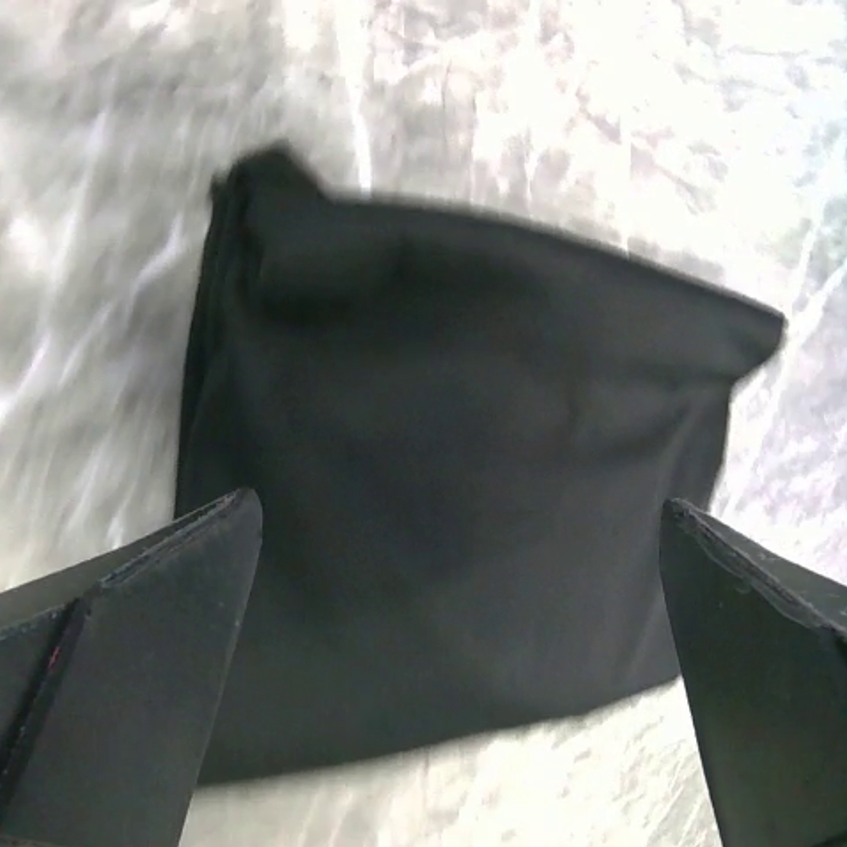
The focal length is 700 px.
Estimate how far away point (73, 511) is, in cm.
18.3
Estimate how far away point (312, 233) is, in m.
0.176
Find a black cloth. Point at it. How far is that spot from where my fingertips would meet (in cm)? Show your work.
Where the fingertips would meet: at (457, 512), depth ≈ 14.9 cm
Black cloth: at (461, 406), depth ≈ 22.8 cm
Ahead = object depth - fingertip depth = 22.8 - 14.9 = 7.9 cm
Right of the fingertips ≈ -0.2 cm
Down from the fingertips ≈ -2.5 cm
Total distance = √(ahead² + right² + down²) = √(7.9² + (-0.2)² + (-2.5)²) = 8.3 cm
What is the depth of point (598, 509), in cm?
27.8
